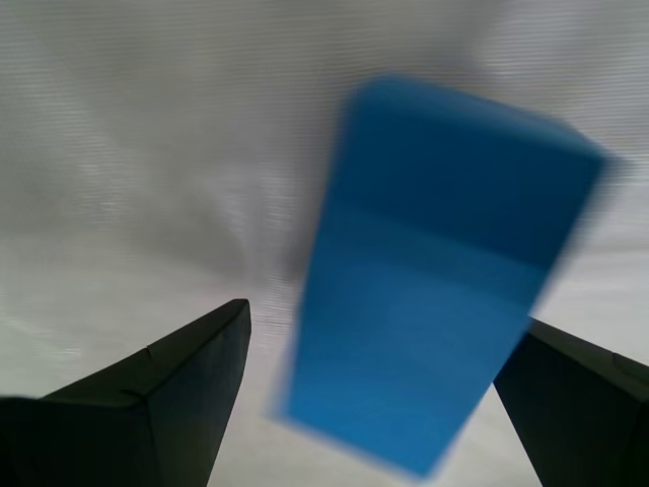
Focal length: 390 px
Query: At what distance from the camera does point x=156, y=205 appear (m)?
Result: 0.10 meters from the camera.
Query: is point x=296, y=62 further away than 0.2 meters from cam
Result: No.
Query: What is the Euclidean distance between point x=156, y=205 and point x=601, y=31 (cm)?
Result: Estimated: 12 centimeters.
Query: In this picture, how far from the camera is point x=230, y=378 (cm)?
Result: 9 centimeters from the camera.
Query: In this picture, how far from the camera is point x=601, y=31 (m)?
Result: 0.09 meters.
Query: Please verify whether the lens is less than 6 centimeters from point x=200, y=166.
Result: No.
